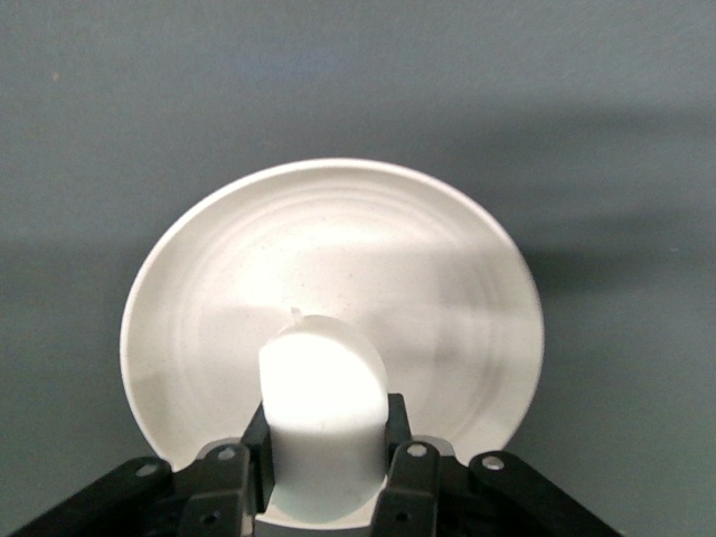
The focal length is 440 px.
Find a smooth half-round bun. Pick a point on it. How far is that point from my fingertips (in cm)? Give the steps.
Where the fingertips would meet: at (334, 437), depth ≈ 16.4 cm
Smooth half-round bun: at (322, 420), depth ≈ 13.5 cm
Ahead = object depth − fingertip depth = 13.5 − 16.4 = -2.9 cm
Right of the fingertips ≈ -0.2 cm
Down from the fingertips ≈ -1.6 cm
Straight-line distance = √(ahead² + right² + down²) = √((-2.9)² + (-0.2)² + (-1.6)²) = 3.3 cm
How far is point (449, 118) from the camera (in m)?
0.196
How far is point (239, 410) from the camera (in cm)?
22.8
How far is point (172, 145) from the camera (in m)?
0.192
